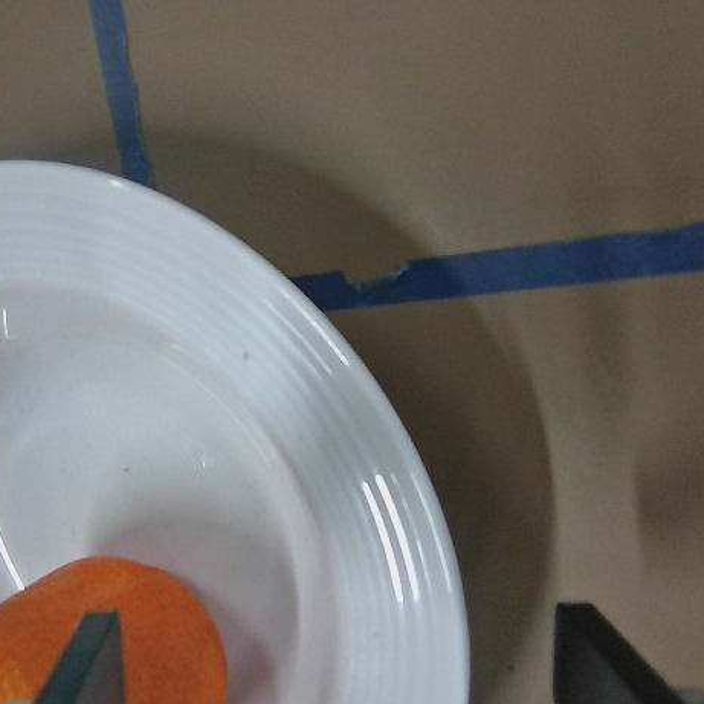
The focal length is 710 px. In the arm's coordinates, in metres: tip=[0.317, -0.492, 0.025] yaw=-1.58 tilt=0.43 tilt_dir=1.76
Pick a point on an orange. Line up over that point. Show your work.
Orange: at (174, 660)
Spot straight below the gripper: (347, 600)
Gap right in the image: about -0.041 m
Gap up in the image: about -0.018 m
Image right, in the arm's axes = (cos(yaw), sin(yaw)) = (cos(-1.58), sin(-1.58)) = (-0.009, -1.000)
Image up, in the arm's axes = (-sin(yaw), cos(yaw)) = (1.000, -0.009)
Move = gap right * image right + gap up * image up = -0.041 * (-0.009, -1.000) + (-0.018) * (1.000, -0.009) = (-0.018, 0.041) m
New position = tip + move = (0.317, -0.492) + (-0.018, 0.041) = (0.299, -0.451) m
Length of the move = sqrt((-0.018)^2 + 0.041^2) = 0.045 m
Lined up already (within 0.02 m)? 0.045 >= 0.02, so no
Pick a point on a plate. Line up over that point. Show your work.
Plate: at (49, 370)
Spot straight below the gripper: (347, 600)
Gap right in the image: about -0.092 m
Gap up in the image: about 0.048 m
Image right, in the arm's axes = (cos(yaw), sin(yaw)) = (cos(-1.58), sin(-1.58)) = (-0.009, -1.000)
Image up, in the arm's axes = (-sin(yaw), cos(yaw)) = (1.000, -0.009)
Move = gap right * image right + gap up * image up = -0.092 * (-0.009, -1.000) + 0.048 * (1.000, -0.009) = (0.049, 0.092) m
New position = tip + move = (0.317, -0.492) + (0.049, 0.092) = (0.366, -0.400) m
Length of the move = sqrt(0.049^2 + 0.092^2) = 0.104 m
Lined up already (within 0.02 m)? 0.104 >= 0.02, so no
